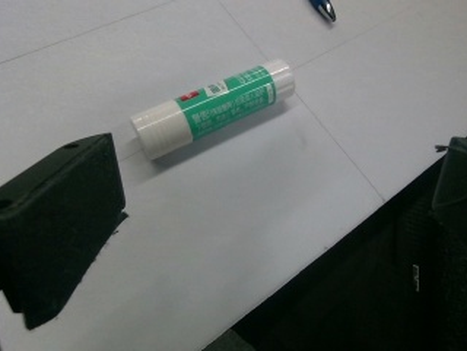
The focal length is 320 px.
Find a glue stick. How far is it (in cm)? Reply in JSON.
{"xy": [187, 117], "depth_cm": 16.9}
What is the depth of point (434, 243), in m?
0.241
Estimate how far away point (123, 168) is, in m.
0.175
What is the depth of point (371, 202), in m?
0.193
